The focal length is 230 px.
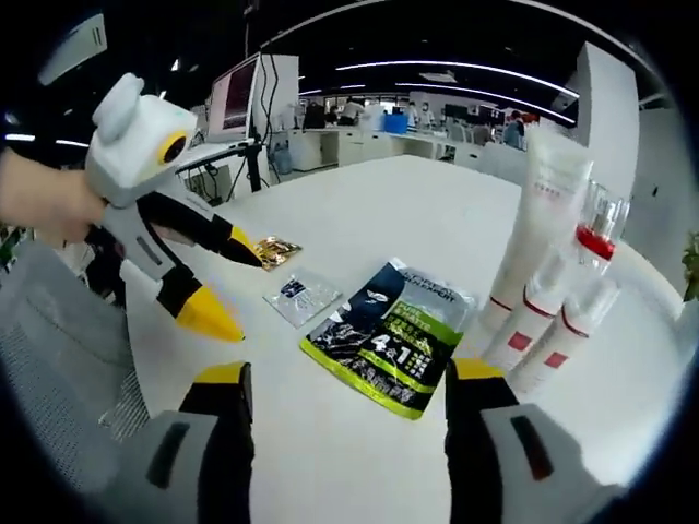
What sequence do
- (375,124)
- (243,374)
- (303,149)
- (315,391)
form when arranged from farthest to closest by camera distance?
1. (303,149)
2. (375,124)
3. (315,391)
4. (243,374)

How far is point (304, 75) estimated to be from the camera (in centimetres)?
415.7

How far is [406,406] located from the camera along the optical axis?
0.448ft

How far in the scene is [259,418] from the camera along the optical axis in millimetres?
128

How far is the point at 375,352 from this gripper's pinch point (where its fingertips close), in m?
0.05

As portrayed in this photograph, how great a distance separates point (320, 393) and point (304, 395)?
1.2 centimetres

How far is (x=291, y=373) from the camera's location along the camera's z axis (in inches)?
6.40

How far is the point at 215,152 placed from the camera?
1.393 ft

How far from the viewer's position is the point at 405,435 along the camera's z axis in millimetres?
120

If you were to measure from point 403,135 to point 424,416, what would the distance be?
265.7 centimetres

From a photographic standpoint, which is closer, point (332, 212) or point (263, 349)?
point (263, 349)

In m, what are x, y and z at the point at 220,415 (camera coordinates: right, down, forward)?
(-0.046, 0.055, 0.059)

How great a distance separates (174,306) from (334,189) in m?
0.46

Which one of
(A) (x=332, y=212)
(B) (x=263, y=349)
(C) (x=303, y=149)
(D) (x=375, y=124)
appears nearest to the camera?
(B) (x=263, y=349)

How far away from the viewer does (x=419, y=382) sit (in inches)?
5.97

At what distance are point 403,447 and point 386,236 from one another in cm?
27.9

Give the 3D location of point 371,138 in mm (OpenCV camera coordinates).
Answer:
(286, -1454, 2431)

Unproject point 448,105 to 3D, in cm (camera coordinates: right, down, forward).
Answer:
(224.1, -347.2, 388.8)

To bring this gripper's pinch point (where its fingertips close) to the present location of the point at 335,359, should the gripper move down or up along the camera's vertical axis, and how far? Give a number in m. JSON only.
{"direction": "down", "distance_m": 0.024}

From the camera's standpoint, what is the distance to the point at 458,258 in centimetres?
29.3

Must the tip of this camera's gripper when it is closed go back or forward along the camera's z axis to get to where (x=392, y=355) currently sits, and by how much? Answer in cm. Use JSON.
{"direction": "forward", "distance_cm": 4.6}

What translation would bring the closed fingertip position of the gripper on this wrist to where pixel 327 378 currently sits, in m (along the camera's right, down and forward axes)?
(-0.027, 0.035, 0.033)

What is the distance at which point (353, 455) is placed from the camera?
0.359 feet

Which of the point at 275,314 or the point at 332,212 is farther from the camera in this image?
the point at 332,212

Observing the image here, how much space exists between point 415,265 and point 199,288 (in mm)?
236

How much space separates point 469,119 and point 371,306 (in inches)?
202.51

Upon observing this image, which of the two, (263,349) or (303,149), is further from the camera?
(303,149)
